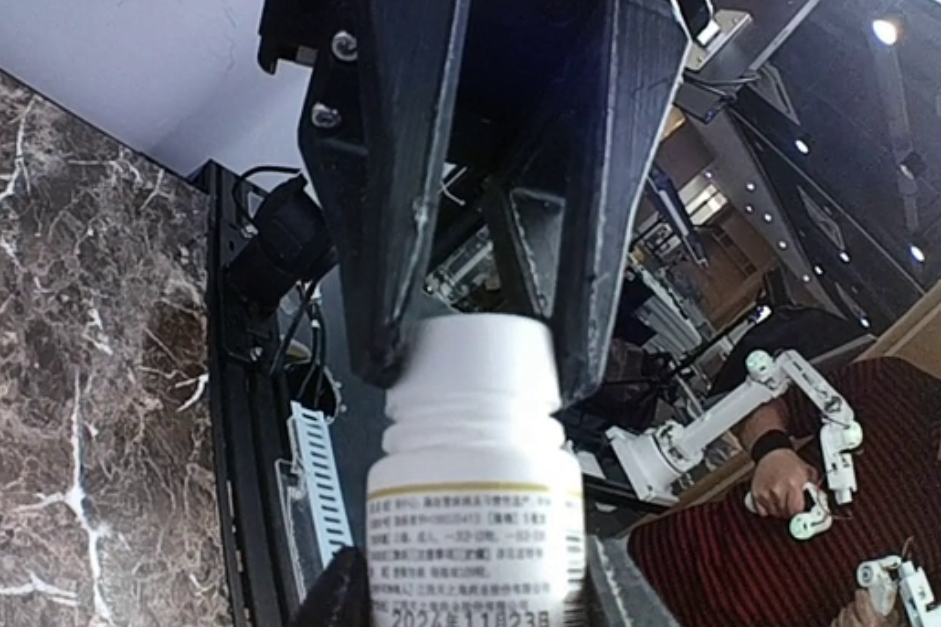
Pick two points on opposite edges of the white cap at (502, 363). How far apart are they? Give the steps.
True span ≈ 2.3 cm
Endpoints: (408, 367), (554, 362)
Span in the image = sqrt((554 - 408)^2 + (367 - 362)^2) = 146 px
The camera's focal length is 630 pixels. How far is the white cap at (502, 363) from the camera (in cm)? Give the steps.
Depth = focal length * true span / span in the image = 630 * 2.3 / 146 = 9.9 cm
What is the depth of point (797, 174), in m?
5.20
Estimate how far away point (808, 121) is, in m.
4.79
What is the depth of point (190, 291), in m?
0.55
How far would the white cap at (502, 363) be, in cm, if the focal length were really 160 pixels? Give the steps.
Depth = focal length * true span / span in the image = 160 * 2.3 / 146 = 2.5 cm
